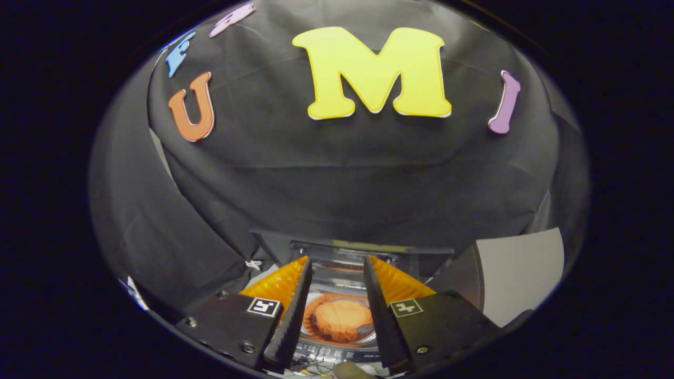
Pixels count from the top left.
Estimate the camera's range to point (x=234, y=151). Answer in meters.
0.503
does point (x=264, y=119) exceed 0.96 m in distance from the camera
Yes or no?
No.
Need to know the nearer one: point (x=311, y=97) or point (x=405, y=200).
point (x=311, y=97)
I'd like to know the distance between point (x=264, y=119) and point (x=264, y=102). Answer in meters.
0.059
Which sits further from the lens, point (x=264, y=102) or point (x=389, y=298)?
point (x=264, y=102)
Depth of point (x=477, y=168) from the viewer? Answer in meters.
0.441
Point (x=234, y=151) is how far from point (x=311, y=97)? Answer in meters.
0.358
